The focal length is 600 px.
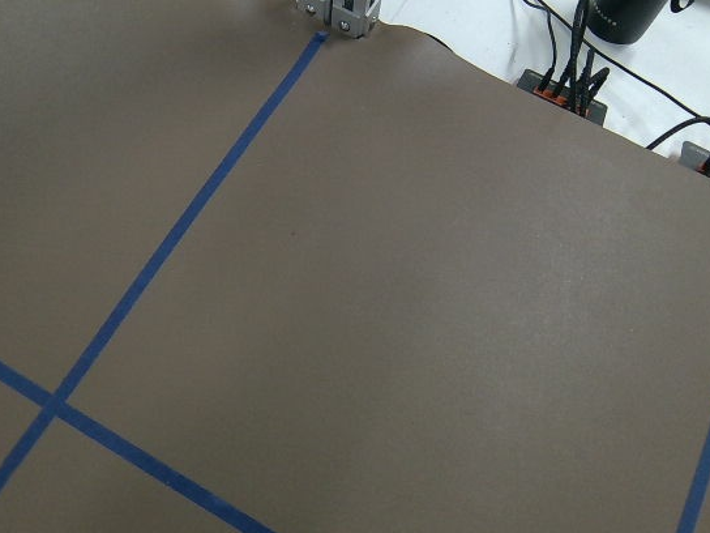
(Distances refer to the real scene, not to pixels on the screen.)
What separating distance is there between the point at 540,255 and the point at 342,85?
0.21 m

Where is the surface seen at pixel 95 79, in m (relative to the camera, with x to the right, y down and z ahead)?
(-0.210, -0.152, 0.481)

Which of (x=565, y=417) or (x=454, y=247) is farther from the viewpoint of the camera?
(x=454, y=247)

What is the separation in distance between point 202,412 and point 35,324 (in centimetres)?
13.1

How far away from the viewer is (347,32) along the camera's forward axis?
513 mm

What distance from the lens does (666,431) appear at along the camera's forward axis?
1.364 ft

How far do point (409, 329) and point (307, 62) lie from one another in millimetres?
243

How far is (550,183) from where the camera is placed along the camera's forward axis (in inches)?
18.97

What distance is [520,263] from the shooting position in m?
0.45

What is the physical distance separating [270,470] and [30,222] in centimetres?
24.9

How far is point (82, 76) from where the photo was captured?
0.48 metres

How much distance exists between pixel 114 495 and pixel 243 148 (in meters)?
0.26

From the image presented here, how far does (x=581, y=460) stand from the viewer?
403mm

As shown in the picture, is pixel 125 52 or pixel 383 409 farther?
pixel 125 52

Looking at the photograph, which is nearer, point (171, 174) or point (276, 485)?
point (276, 485)

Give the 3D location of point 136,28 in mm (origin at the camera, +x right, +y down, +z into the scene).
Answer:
(-185, -202, 504)

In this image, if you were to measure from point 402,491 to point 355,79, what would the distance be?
0.32m

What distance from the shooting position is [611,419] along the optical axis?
1.363ft

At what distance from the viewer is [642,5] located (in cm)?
63.4

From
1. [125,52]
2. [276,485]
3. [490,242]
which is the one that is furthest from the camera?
[125,52]

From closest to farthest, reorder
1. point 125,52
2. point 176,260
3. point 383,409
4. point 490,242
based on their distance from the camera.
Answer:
point 383,409, point 176,260, point 490,242, point 125,52

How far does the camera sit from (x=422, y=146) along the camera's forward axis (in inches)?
19.07

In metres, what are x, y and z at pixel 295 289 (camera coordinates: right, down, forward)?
(-0.043, 0.016, 0.430)
